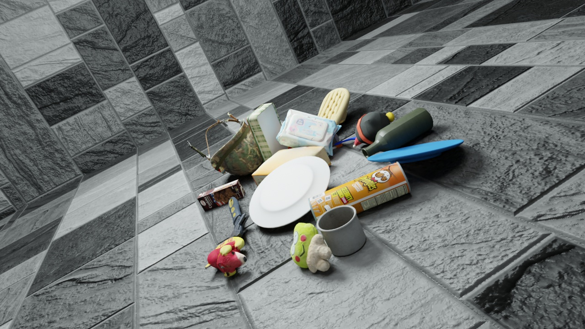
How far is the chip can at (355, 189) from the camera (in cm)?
93.7
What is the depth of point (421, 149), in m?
0.993
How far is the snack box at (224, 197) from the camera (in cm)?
132.8
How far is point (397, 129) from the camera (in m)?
1.106
